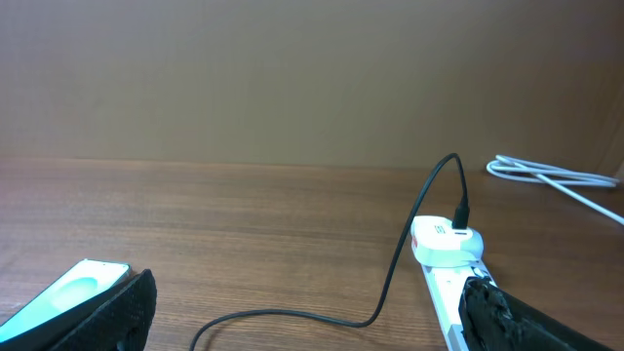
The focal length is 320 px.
Operator: Which has the larger distance to the camera, the surface at (525, 323) or the surface at (105, 165)?
Robot: surface at (105, 165)
Operator: Find the distance between the surface at (160, 91) and the camera. (in inches) Number only.
Robot: 23.6
Operator: So is the surface at (198, 30) further from the camera than 10 inches, would you say? True or false?
Robot: true
Operator: what is distance between the surface at (586, 105) and the surface at (525, 323)
(in inches) Number only.
Robot: 27.2
